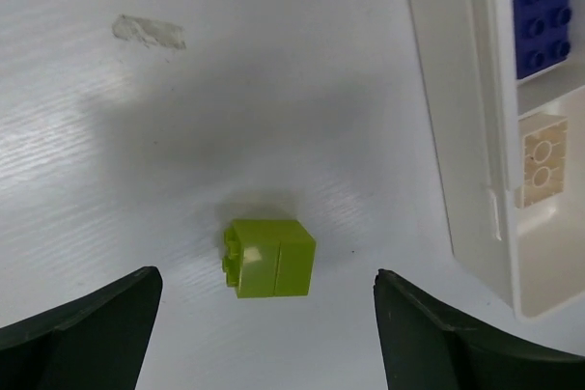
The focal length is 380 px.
Along the approach vector, what's the offset from the TCP to the purple-blue lego seen at (541, 19)? -> 12.7 centimeters from the fingertips.
What advance is still needed to bring the fingertips level with the yellow-green lego seen at (268, 258)? -> Approximately 2.8 centimeters.
Tell me the sideways distance I'd have to cover to line up with the yellow-green lego seen at (268, 258). -> For the yellow-green lego seen at (268, 258): 0.2 centimeters right.
Tell me which way, left or right, the TCP should go for the purple-blue lego seen at (541, 19). -> Right, I think.
